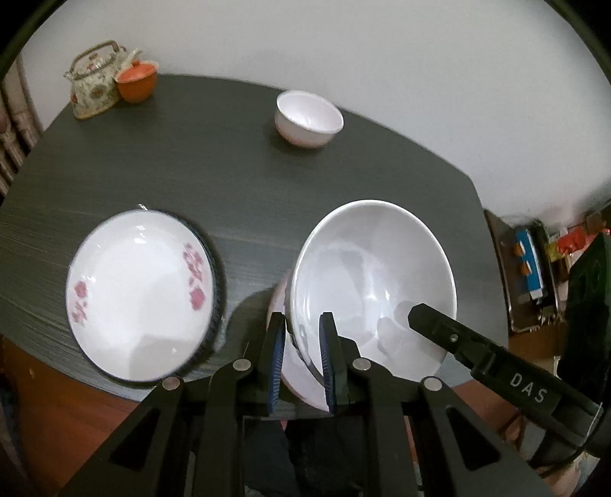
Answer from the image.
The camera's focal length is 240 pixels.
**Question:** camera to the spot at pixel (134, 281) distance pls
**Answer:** approximately 19.4 centimetres

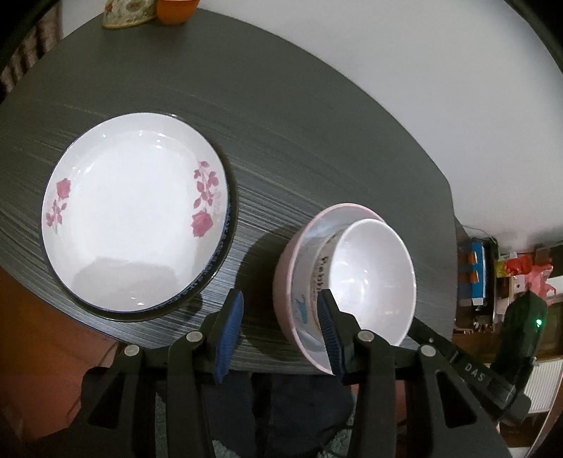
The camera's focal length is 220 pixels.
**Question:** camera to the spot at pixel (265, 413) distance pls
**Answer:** approximately 19.4 centimetres

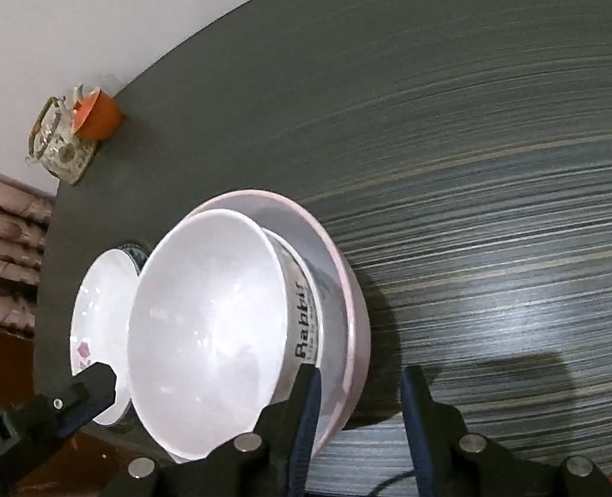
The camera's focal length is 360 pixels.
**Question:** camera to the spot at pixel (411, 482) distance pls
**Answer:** approximately 17.0 centimetres

